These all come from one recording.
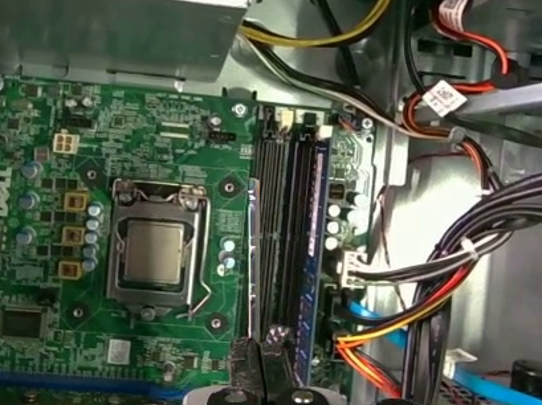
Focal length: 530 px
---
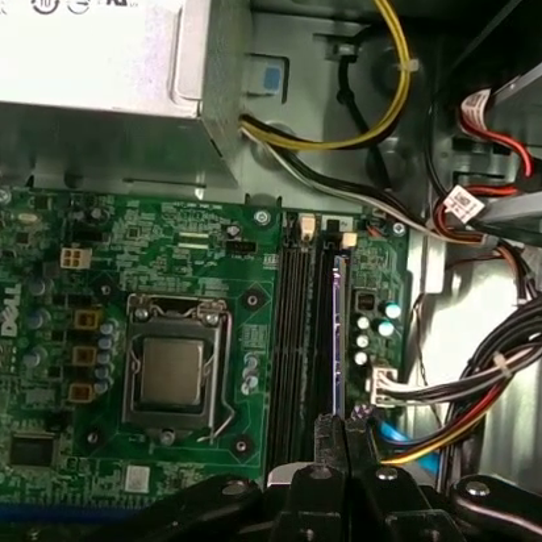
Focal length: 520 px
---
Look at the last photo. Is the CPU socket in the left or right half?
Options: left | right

left

